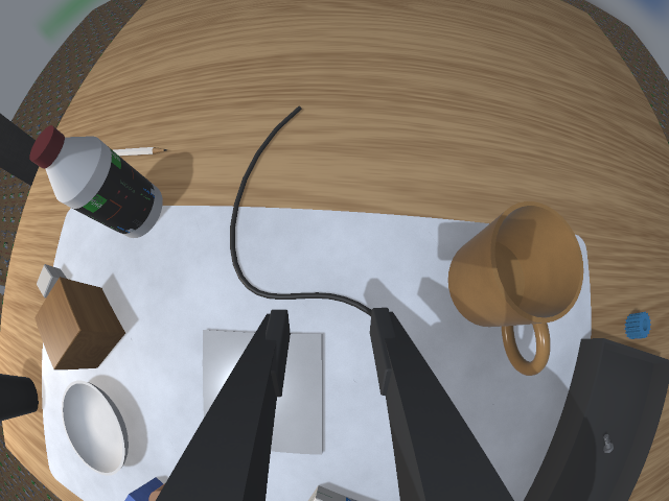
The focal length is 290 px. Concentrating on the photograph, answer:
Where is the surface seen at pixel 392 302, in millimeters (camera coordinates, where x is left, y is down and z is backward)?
(-45, 40, -221)

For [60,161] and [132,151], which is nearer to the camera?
[60,161]

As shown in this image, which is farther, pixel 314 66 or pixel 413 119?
pixel 314 66

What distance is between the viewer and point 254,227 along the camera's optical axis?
24.3 centimetres

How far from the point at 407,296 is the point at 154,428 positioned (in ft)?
0.837

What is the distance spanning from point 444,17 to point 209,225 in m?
0.438

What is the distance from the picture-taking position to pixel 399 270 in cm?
22.7

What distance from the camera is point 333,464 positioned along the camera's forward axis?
189 mm

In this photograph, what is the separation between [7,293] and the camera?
244 millimetres

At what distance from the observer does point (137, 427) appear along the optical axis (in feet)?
0.650

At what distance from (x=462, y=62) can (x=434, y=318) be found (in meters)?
0.309

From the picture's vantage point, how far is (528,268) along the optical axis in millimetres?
208

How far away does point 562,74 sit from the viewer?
0.289 m

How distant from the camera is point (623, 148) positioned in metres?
0.253

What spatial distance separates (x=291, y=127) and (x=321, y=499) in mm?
327

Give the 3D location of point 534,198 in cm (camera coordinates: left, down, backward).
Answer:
(-19.7, -5.0, -24.0)

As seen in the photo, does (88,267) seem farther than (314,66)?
No
